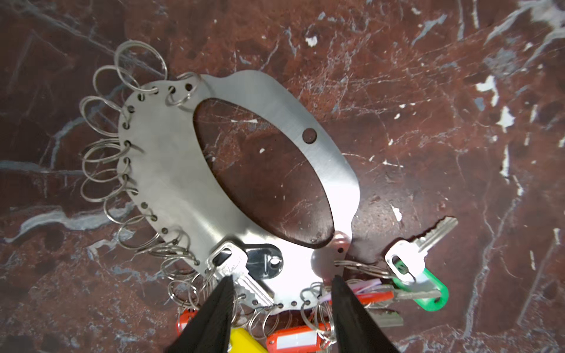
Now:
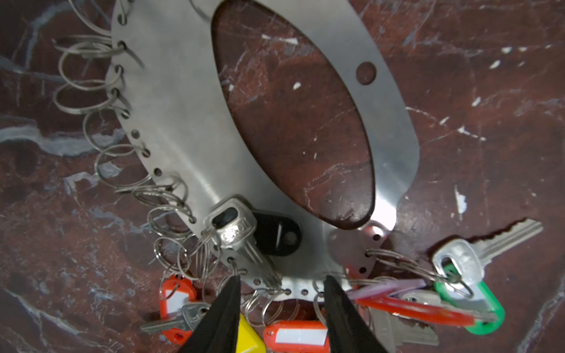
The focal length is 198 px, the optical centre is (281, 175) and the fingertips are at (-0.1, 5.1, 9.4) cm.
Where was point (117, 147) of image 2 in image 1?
[129, 217]
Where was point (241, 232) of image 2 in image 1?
[236, 265]
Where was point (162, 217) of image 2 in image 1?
[171, 264]
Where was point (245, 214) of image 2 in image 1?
[237, 251]
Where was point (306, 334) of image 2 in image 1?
[301, 337]
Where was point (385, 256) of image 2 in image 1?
[348, 265]
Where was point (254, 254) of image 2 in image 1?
[248, 280]
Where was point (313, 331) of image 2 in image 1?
[307, 333]
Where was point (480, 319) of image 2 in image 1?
[431, 298]
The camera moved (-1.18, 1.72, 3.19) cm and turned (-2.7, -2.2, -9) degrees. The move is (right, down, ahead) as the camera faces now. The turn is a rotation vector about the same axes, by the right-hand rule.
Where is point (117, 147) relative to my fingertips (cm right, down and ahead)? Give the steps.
In image 1: (129, 217)
Lens distortion: small, but non-square pixels can throw off triangulation
Depth: about 10.4 cm
Right of the camera = (x - centre x) * depth / focal length = (117 - 281) * 10.4 / 198 = -8.6 cm
Down from the camera = (y - centre y) * depth / focal length = (147 - 175) * 10.4 / 198 = -1.5 cm
Offset = (right, down, depth) - fingertips = (-8.6, -1.5, 10.4) - (-0.1, 5.1, 9.4) = (-8.5, -6.6, 1.0) cm
Would closing now pinch that exact spot? no
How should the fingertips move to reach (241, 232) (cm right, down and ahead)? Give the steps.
In image 1: (236, 265)
Lens distortion: small, but non-square pixels can throw off triangulation
Depth: about 10.2 cm
Right of the camera: about -2.1 cm
Down from the camera: about 2.7 cm
Offset = (right, down, depth) - fingertips = (-2.1, 2.7, 10.2) - (-0.1, 5.1, 9.4) = (-2.0, -2.4, 0.8) cm
Would closing now pinch that exact spot? no
